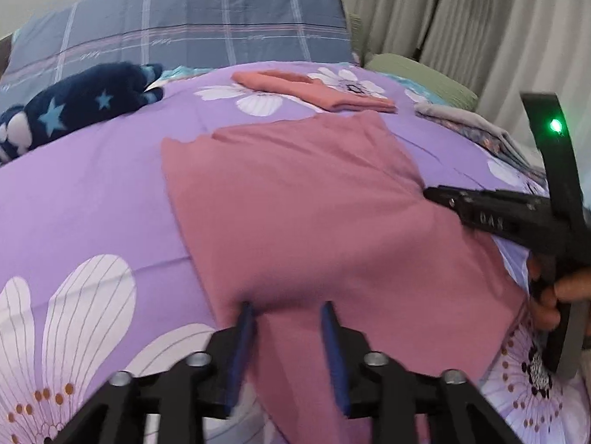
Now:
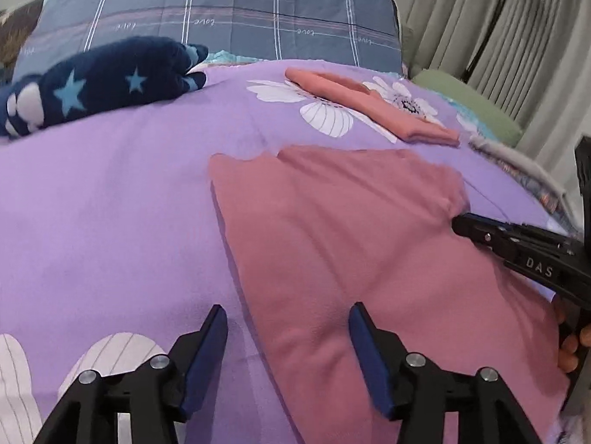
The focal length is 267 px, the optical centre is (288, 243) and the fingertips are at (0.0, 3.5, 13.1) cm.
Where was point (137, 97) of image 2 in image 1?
[106, 113]
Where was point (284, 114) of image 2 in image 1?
[223, 107]
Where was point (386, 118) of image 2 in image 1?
[318, 97]
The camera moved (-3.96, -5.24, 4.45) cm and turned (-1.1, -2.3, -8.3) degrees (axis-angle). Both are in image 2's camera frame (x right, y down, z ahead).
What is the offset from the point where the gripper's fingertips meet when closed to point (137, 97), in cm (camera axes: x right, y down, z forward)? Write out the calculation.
Match in image 1: (106, 113)
Lens distortion: too large to triangulate
Depth ≈ 21.8 cm
Right of the camera ≈ -16.0 cm
Down from the camera ≈ -15.5 cm
Offset = (right, down, depth) - fingertips = (-16.0, -15.5, 21.8) - (0.0, 3.5, 13.1) = (-16.0, -19.0, 8.7) cm
If I closed now, would that point be between the fingertips? no
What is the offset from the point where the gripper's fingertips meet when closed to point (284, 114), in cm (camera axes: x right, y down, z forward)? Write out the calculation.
Match in image 1: (223, 107)
Lens distortion: too large to triangulate
Depth ≈ 24.5 cm
Right of the camera ≈ -0.5 cm
Down from the camera ≈ -12.9 cm
Offset = (right, down, depth) - fingertips = (-0.5, -12.9, 24.5) - (0.0, 3.5, 13.1) = (-0.5, -16.4, 11.4) cm
If I closed now, would that point be between the fingertips? no
